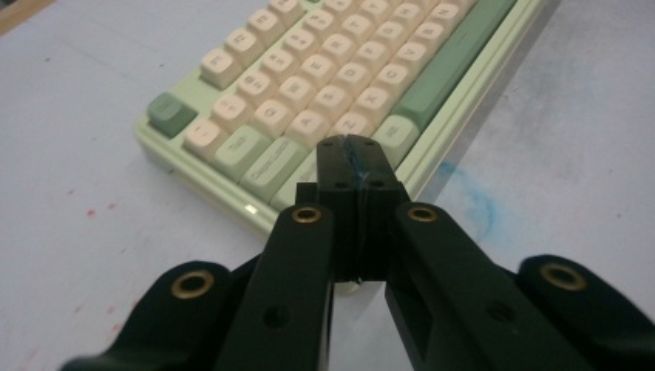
Operator: What distance is there between the keyboard @ (325, 70) and the spot at (433, 19)?
Robot: ~0.070 m.
Operator: From where the camera stands, is the spot at (37, 122) or the keyboard @ (325, 70) closer?
Robot: The keyboard @ (325, 70).
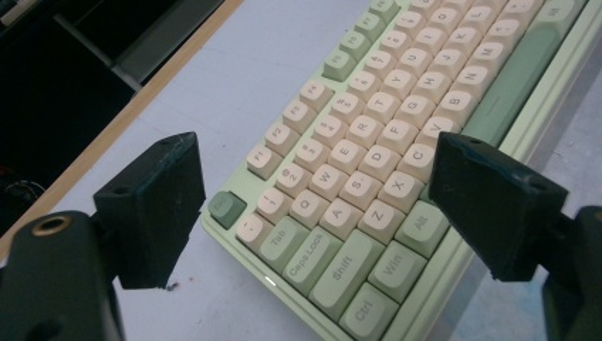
Operator: What distance is there between the keyboard @ (398, 149) and the spot at (124, 91)?
Robot: ~1.659 m.
Operator: From where the camera stands, is the spot at (169, 297) or the spot at (477, 61) closer?
Robot: The spot at (477, 61).
